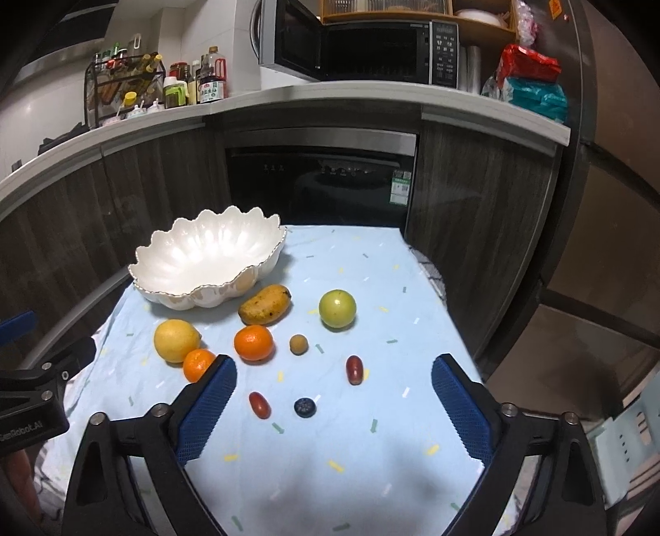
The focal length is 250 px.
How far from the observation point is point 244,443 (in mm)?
200

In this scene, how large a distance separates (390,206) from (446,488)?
56.9 cm

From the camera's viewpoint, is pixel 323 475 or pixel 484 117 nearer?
pixel 323 475

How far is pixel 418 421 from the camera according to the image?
0.220m

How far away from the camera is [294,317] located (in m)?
0.345

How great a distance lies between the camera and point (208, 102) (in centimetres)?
62.5

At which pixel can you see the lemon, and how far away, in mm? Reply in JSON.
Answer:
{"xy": [177, 341], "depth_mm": 250}

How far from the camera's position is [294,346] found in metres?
0.290

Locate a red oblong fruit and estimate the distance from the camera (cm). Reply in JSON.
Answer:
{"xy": [259, 404], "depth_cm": 22.6}

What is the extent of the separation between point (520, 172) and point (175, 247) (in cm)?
73.7

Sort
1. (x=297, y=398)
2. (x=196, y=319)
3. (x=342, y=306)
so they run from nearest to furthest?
(x=297, y=398), (x=342, y=306), (x=196, y=319)

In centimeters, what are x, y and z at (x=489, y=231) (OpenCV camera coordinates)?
(36.5, -12.4, 50.3)

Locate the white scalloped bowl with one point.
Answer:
(264,256)

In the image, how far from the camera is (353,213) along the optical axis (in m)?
0.643

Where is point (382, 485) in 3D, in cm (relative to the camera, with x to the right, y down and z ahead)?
(4.4, 17.6, 16.9)

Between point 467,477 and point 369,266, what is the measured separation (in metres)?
0.355

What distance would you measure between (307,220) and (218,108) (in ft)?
1.512

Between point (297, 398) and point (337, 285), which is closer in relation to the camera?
point (297, 398)

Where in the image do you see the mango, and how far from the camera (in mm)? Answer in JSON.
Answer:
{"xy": [265, 305], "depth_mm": 321}

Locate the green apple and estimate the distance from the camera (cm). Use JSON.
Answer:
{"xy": [337, 308], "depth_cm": 30.7}

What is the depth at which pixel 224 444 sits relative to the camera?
0.196 metres

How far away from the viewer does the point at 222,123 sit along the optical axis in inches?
24.56

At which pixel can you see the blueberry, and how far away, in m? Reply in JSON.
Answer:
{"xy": [305, 407], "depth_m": 0.228}
